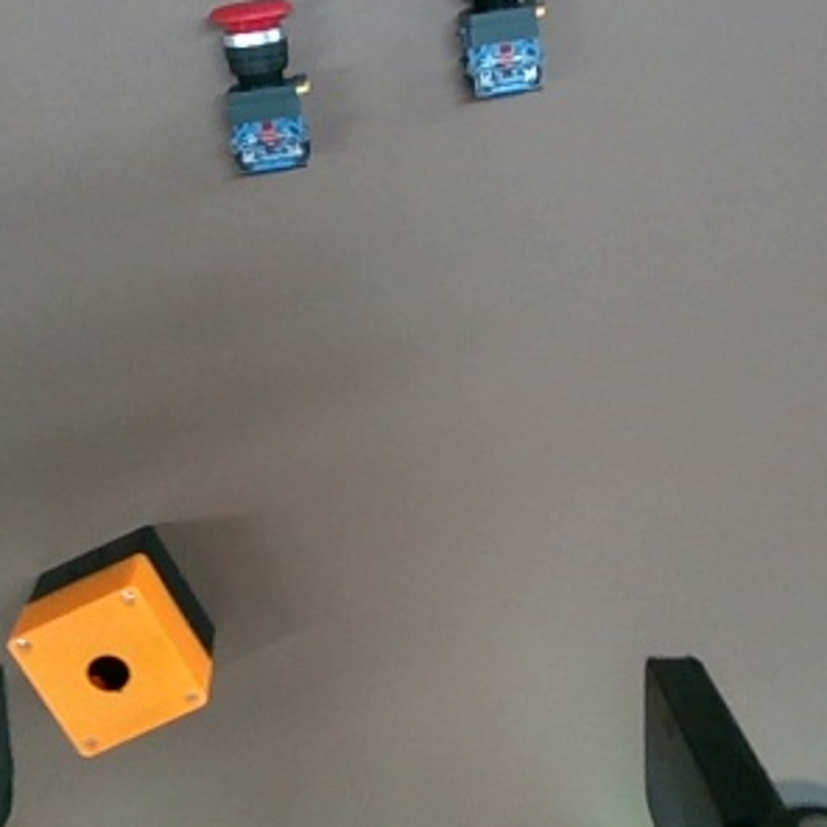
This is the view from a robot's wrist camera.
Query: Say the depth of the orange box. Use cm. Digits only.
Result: 53.1
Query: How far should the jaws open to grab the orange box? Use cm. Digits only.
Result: 8.9
